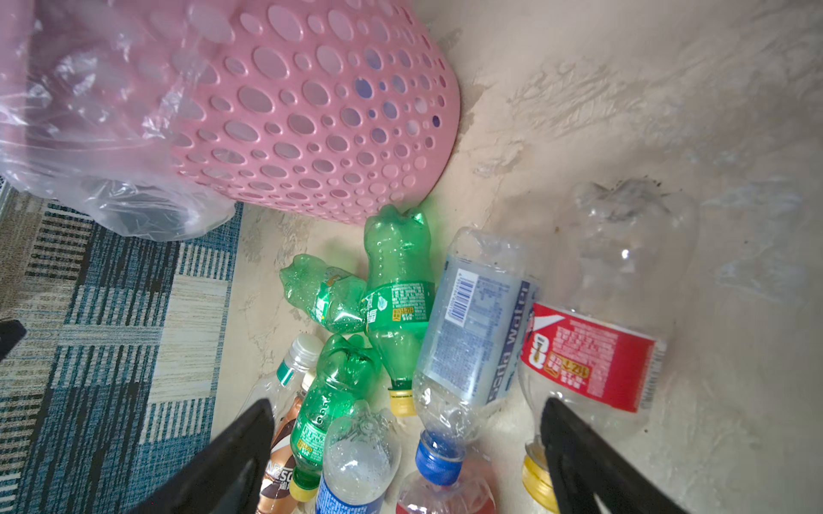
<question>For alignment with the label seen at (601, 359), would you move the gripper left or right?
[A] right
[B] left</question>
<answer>[A]</answer>
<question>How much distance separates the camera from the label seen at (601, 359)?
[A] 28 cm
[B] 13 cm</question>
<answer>[B]</answer>
